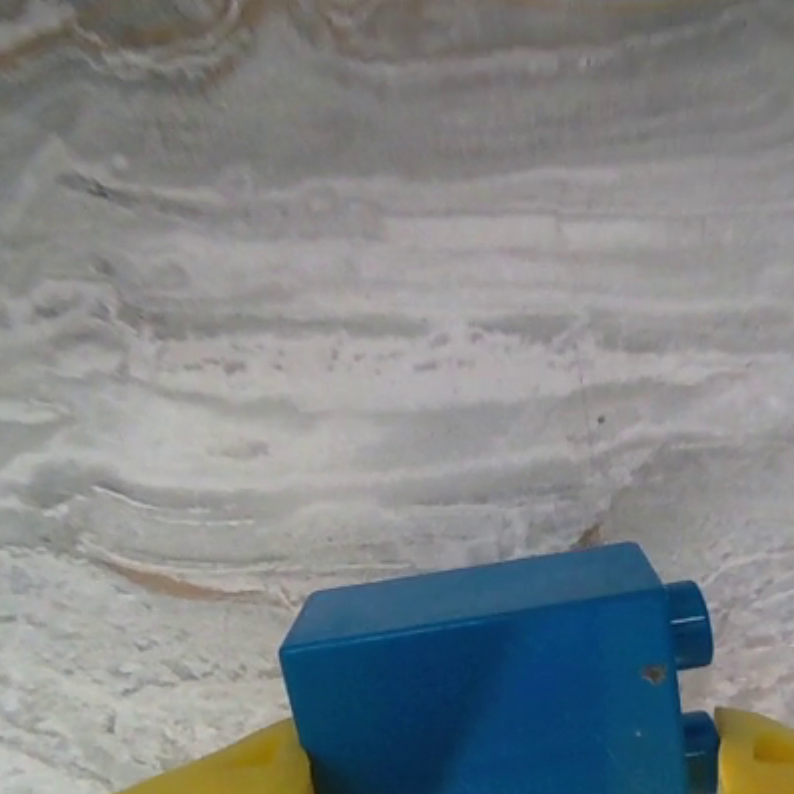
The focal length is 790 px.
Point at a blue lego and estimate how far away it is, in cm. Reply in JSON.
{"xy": [497, 741], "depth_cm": 7.7}
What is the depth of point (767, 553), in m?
0.117
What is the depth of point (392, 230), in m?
0.111
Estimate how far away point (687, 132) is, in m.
0.109
